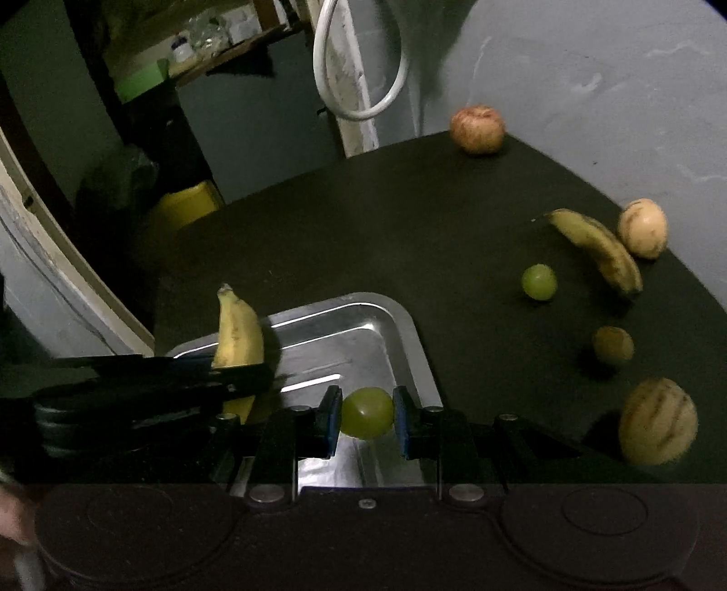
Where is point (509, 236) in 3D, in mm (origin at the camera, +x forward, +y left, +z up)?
(273, -124, 68)

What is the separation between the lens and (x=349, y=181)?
36.9 cm

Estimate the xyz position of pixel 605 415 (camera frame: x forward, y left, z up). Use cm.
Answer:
(16.9, -14.9, -6.3)

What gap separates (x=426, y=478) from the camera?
0.170 meters

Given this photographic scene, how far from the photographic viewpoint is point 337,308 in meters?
0.238

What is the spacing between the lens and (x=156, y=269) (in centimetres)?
149.9

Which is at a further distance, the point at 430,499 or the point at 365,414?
the point at 365,414

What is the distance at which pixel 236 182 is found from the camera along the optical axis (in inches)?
38.57

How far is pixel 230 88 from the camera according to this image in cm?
75.4

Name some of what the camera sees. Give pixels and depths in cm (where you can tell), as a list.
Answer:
- larger striped yellow fruit (658, 421)
- small brownish round fruit (612, 346): 17.0 cm
- round green grape (367, 413): 13.4 cm

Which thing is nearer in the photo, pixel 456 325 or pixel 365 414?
pixel 365 414

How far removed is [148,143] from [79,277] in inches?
38.33

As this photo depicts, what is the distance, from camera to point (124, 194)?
3.804 feet

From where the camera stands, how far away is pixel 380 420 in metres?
0.135

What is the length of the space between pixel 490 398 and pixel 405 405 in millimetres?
100

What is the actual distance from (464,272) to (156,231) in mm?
1603

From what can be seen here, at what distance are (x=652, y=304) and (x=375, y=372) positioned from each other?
23.0 centimetres

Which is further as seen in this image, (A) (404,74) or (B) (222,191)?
(B) (222,191)
